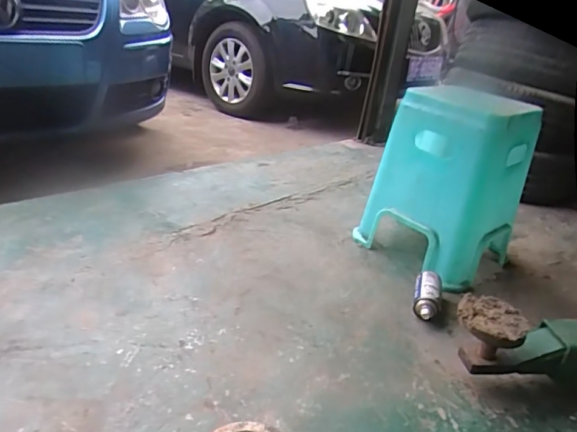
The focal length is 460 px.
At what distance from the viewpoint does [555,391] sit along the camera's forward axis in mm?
903

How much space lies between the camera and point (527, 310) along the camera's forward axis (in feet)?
3.884

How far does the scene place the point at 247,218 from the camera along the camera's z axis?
1.403 m

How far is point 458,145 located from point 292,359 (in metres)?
0.655

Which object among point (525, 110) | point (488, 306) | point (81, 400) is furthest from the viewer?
point (525, 110)

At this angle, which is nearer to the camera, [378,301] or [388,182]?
[378,301]

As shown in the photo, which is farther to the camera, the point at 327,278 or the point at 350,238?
the point at 350,238

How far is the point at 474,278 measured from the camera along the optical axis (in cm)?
122.7

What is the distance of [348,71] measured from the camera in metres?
2.290

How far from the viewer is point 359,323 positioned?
39.83 inches

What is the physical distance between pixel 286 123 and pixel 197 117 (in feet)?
1.723

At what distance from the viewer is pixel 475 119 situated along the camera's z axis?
1.056m

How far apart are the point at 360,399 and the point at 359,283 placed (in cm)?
38.1

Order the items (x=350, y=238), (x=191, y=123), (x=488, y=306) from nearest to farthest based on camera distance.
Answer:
(x=488, y=306)
(x=350, y=238)
(x=191, y=123)

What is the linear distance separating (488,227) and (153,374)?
851 millimetres

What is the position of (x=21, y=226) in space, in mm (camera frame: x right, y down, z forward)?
(-704, 28, 1222)

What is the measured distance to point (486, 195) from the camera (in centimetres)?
114.0

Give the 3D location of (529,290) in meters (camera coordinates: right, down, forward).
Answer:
(0.655, 0.202, 1.257)

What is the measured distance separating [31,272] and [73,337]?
23.8cm

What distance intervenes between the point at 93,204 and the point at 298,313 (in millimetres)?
688

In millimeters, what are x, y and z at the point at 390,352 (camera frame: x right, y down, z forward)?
(211, 284, 961)

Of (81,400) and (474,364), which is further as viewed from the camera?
(474,364)

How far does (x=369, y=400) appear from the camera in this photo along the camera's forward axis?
0.837m
